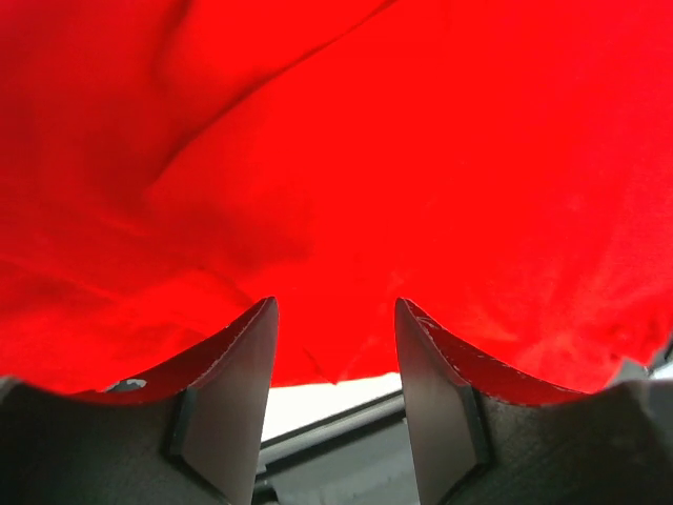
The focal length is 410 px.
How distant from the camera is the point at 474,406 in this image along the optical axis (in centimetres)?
6.2

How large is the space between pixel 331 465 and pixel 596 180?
0.810 feet

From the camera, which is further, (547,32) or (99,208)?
(547,32)

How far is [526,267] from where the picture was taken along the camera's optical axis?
0.813 feet

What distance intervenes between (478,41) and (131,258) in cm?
15.3

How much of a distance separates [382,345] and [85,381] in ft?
0.475

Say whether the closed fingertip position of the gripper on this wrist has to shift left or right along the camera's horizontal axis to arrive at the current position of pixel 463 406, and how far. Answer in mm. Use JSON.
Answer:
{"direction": "right", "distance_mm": 22}

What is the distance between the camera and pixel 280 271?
0.179m

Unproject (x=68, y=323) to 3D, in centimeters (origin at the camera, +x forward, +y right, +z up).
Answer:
(15.6, -10.3, -2.5)

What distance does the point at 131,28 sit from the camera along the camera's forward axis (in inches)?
4.48

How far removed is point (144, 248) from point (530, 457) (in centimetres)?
14.1

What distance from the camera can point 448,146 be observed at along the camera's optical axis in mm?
177

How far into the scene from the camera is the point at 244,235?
0.163 meters

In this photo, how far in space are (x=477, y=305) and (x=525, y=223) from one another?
5.5cm

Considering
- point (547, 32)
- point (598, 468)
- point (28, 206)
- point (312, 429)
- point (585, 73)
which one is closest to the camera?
point (598, 468)

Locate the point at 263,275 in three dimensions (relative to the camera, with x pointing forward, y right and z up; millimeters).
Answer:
(177, -32, -7)

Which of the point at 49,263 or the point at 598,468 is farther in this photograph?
the point at 49,263

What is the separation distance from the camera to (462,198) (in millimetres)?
196

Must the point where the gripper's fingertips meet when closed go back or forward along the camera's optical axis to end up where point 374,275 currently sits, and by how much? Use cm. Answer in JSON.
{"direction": "forward", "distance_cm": 5.1}

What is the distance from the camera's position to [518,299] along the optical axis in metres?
0.262

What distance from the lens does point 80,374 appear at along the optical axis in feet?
0.554

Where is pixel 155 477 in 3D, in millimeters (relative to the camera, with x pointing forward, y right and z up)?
(58, -26, -31)

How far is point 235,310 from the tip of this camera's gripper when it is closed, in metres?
0.055

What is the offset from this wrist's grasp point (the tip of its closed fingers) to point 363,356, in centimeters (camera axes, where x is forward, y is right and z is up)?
(8.1, 1.5, -3.7)

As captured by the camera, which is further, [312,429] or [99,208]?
[312,429]

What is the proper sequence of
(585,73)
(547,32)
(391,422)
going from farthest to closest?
(391,422) > (585,73) > (547,32)

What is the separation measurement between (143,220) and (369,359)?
0.470 ft
